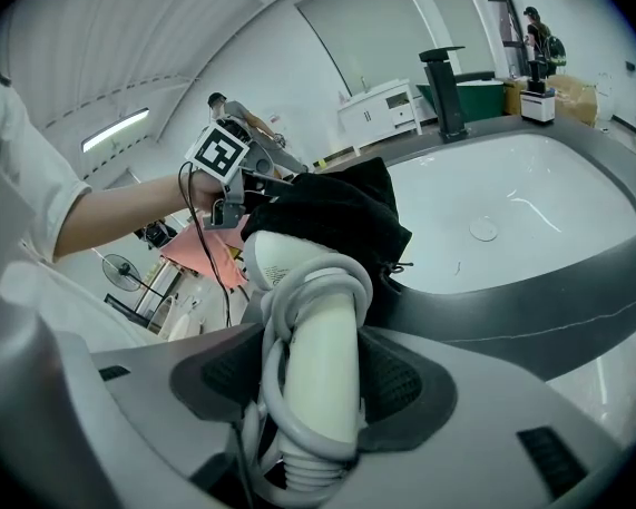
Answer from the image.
Query: Looking at this photo, what's the depth of the surface at <365, 134> (centimeters)? No need to be exact. Format: JSON
Result: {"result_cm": 196}
Query: Could you estimate how far the surface at <197, 116> is from the camera (centimeters)? No need to be exact. Format: JSON
Result: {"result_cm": 227}
Query: whether the surface at <224, 322> is farther from the viewer than the surface at <336, 88>
Format: JSON
Result: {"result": false}
Query: Is the surface at <160, 284> more in the foreground than the surface at <421, 127>? Format: JSON
Result: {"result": false}
Query: I want to know how far the surface at <160, 284> is from the surface at <197, 116>. [centimeters] No need to be exact. Format: JSON
Result: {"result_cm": 362}
